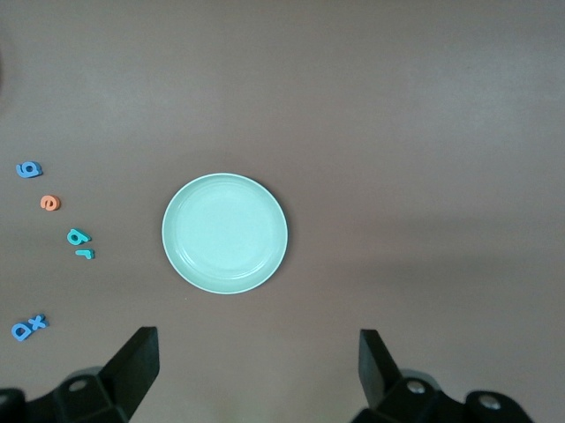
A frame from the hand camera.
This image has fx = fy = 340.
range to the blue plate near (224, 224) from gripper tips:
407 millimetres
